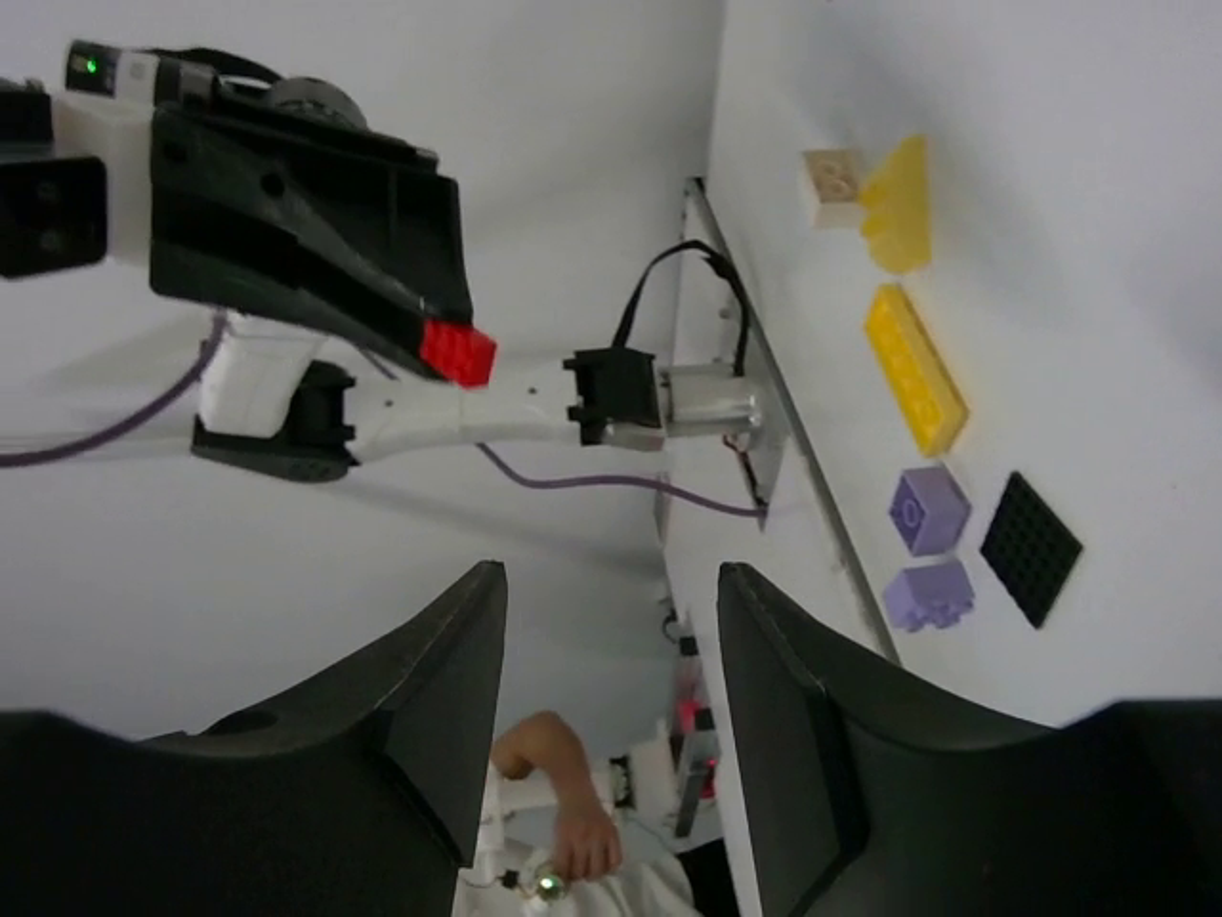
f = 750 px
What's the minimum gripper opening that fits around the lavender brick @ x=930, y=511, in centimeters?

3.7 centimetres

What's the distance from my viewpoint to the lavender brick @ x=930, y=511, in centimeters?

35.5 centimetres

